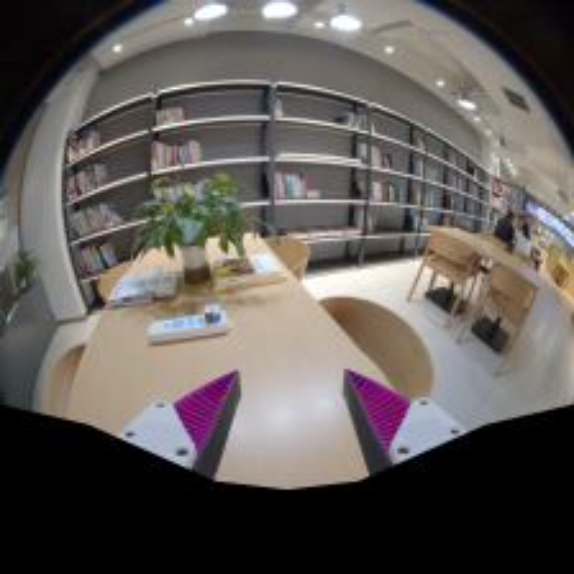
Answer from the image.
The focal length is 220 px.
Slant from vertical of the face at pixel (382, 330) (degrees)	23
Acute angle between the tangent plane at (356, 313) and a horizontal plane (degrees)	67
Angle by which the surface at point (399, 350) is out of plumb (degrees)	21
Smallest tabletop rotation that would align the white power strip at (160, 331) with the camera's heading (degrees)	72
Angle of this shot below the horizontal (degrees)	30
